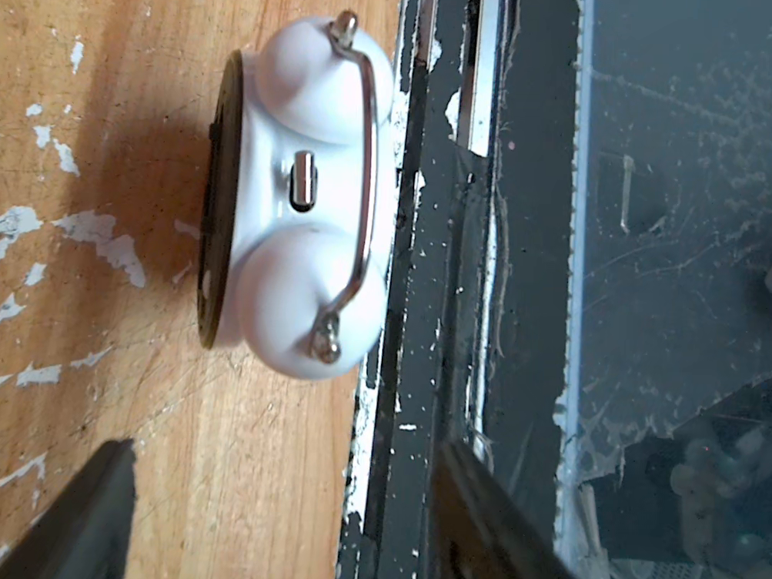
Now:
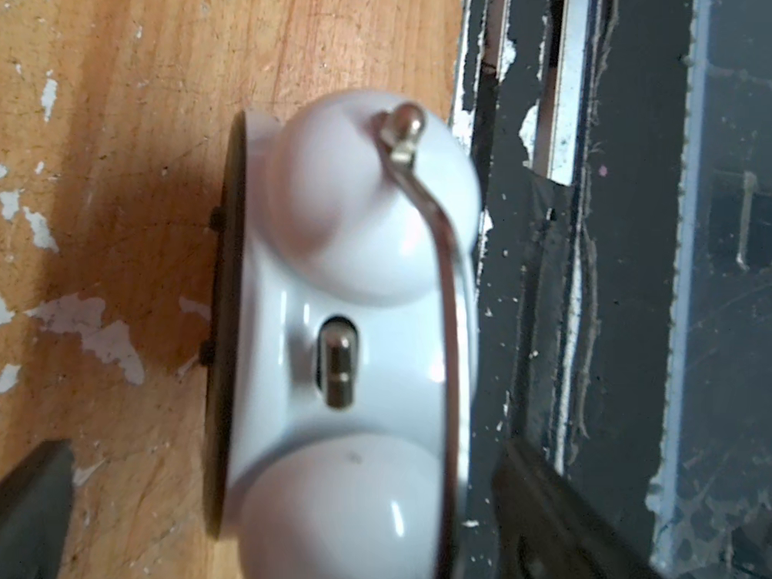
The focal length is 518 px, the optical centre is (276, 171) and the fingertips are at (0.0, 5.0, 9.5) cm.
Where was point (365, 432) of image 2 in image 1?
[321, 223]
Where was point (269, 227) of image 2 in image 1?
[259, 94]
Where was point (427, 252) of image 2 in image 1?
[358, 94]
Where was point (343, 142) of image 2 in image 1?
[308, 37]
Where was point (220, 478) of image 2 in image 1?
[223, 271]
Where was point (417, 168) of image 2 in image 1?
[354, 46]
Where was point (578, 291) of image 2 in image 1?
[494, 240]
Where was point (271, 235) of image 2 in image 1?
[260, 99]
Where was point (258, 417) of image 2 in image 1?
[251, 218]
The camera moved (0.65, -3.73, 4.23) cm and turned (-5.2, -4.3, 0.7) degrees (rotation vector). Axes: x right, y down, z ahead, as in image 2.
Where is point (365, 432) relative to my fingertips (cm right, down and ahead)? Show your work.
In image 1: (321, 223)
Lens distortion: small
Without the rotation = (321, 223) rotated by (5.2, 4.3, -0.7) degrees = (361, 175)
Shift in y = 175 − 432 = -257 px
Pixels from centre = 175 − 171 = 4 px
Depth = (focal length × move down − pixels from centre × move ahead) / shift = (518 × (-3.73) − 4 × 4.23) / (-257) = (-1932.14 − 16.92) / (-257) = -1949.06 / (-257) = 7.6 cm
Right of the camera ≈ 1.3 cm
Down from the camera ≈ 3.6 cm
From the fingertips = (right, down, depth) − fingertips = (1.3, 3.6, 7.6) − (0.0, 5.0, 9.5) = (1.3, -1.4, -1.9) cm
If I closed now, would that point be between the fingertips? no
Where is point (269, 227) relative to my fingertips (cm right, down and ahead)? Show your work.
In image 1: (259, 94)
Lens distortion: small
Without the rotation = (259, 94) rotated by (5.2, 4.3, -0.7) degrees = (297, 45)
Shift in y = 45 − 227 = -182 px
Pixels from centre = 45 − 171 = -126 px
Depth = (focal length × move down − pixels from centre × move ahead) / shift = (518 × (-3.73) − (-126) × 4.23) / (-182) = (-1932.14 − (-532.98)) / (-182) = -1399.16 / (-182) = 7.7 cm
Right of the camera = (x − centre x) × depth / focal length = (269 − 276) × 7.7 / 518 = -0.1 cm
Down from the camera = (y − centre y) × depth / focal length = (227 − 171) × 7.7 / 518 = 0.8 cm
From the fingertips = (right, down, depth) − fingertips = (-0.1, 0.8, 7.7) − (0.0, 5.0, 9.5) = (-0.1, -4.2, -1.8) cm
If I closed now, would that point be between the fingertips? no
